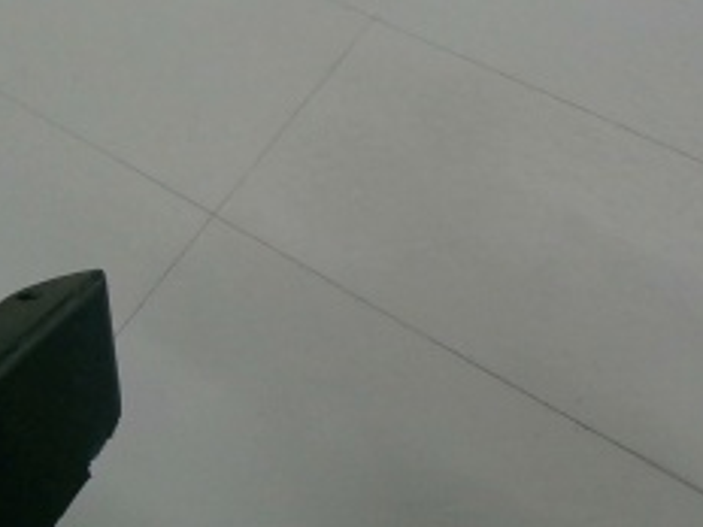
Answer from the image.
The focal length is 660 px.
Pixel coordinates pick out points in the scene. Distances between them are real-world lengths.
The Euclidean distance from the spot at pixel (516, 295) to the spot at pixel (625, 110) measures 75 mm.
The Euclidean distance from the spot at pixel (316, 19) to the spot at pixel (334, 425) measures 143 mm.
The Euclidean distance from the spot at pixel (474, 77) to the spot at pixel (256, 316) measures 108 mm.
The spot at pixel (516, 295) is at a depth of 186 mm.
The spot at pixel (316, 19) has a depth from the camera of 234 mm.
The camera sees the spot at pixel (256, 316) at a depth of 189 mm.
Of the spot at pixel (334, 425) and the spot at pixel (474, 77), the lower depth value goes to the spot at pixel (334, 425).
